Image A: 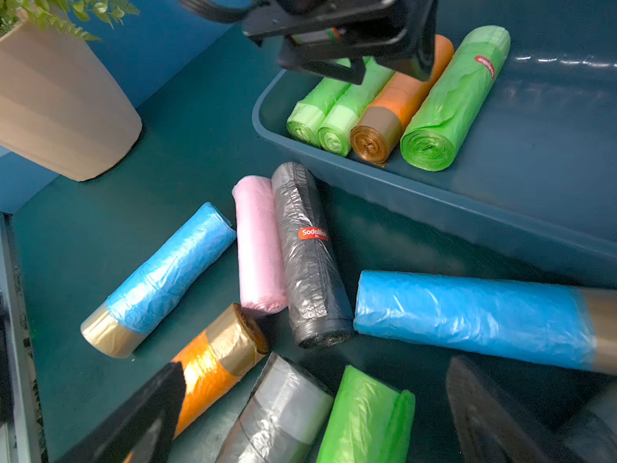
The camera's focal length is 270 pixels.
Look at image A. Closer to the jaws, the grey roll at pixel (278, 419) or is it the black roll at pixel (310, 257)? grey roll
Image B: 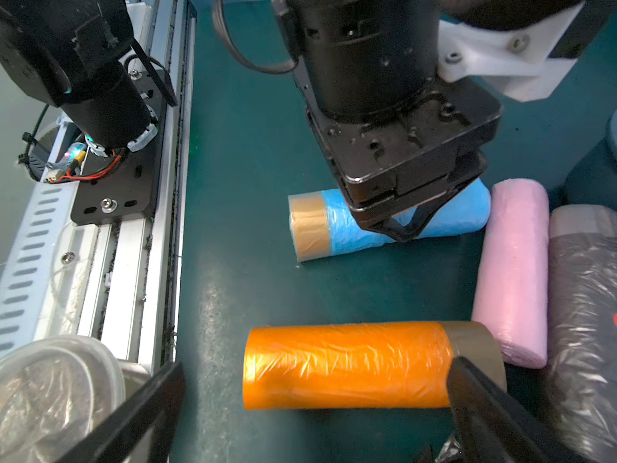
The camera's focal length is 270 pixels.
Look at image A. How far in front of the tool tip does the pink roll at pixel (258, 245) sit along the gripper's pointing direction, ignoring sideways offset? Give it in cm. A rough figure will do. 15
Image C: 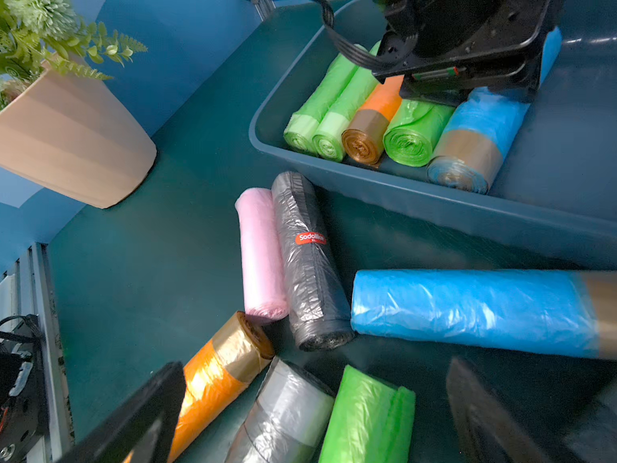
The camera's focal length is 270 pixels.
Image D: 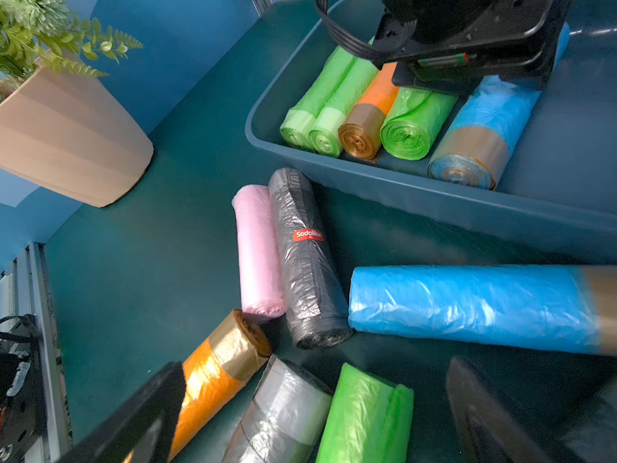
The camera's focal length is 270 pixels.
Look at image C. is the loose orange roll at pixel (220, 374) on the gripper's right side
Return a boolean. false
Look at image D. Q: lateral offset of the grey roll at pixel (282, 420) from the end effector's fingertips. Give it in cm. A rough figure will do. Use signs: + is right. -2
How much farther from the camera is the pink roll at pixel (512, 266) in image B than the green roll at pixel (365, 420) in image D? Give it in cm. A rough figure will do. 4
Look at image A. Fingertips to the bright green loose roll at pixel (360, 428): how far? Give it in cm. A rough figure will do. 8
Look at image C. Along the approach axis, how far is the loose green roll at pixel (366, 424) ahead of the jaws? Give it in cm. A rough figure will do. 3
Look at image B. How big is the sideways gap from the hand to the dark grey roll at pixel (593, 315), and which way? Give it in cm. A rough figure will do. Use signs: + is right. 17
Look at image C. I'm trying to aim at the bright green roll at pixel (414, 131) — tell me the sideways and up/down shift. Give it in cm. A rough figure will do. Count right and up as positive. 9, 6
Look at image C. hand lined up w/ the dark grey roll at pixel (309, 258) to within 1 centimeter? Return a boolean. false
